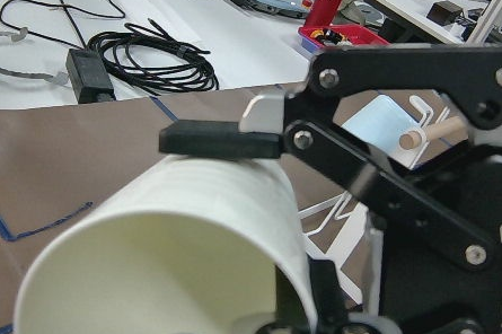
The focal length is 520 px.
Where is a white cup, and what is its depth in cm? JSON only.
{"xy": [175, 258], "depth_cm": 18.7}
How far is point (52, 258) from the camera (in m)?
0.146
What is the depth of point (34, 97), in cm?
70.1
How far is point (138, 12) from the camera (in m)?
1.056
